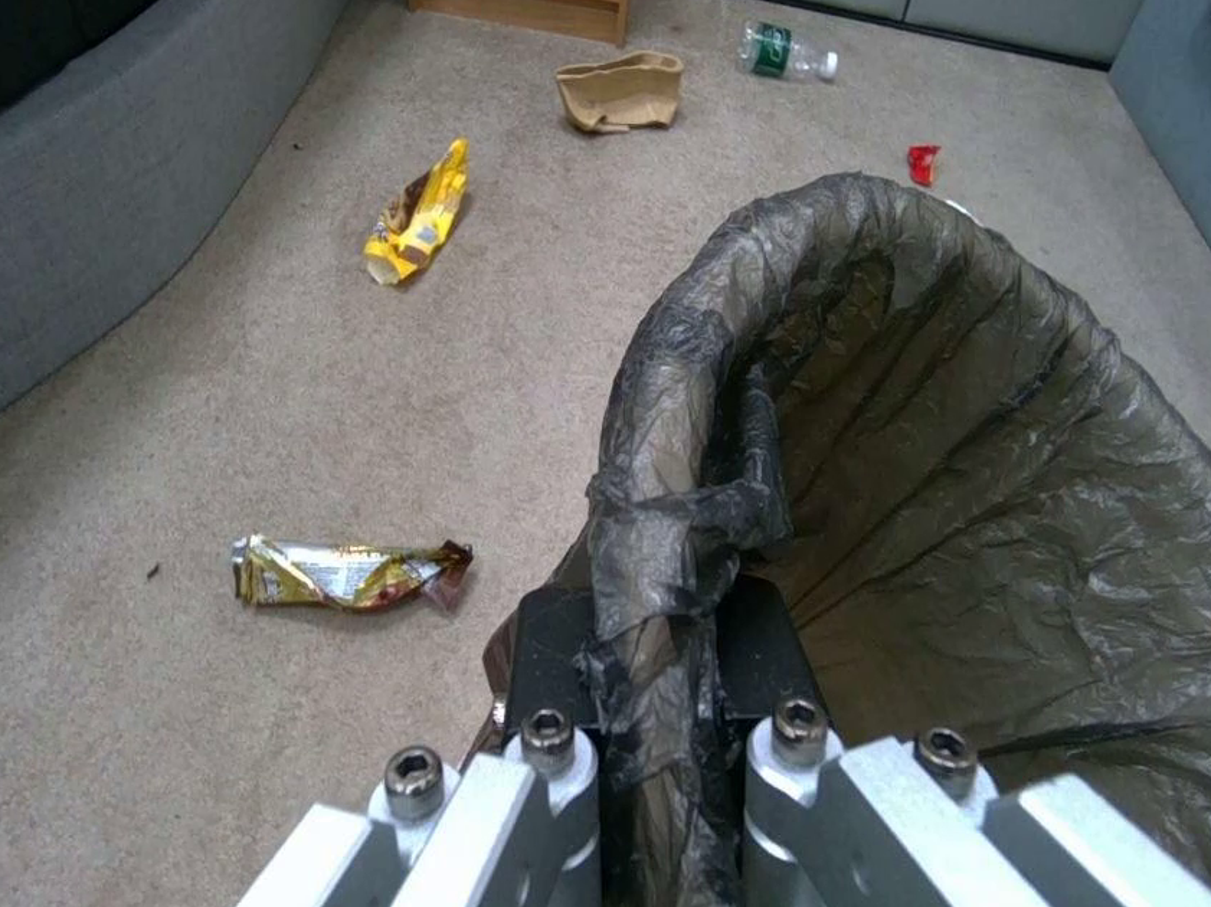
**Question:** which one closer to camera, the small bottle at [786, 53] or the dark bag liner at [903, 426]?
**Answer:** the dark bag liner

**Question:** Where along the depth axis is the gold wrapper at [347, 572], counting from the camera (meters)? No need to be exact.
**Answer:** 0.56 m

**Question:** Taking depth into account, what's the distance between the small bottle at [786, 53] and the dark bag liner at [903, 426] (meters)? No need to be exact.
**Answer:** 1.16 m

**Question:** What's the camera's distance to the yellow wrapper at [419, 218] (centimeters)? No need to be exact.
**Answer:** 83 cm

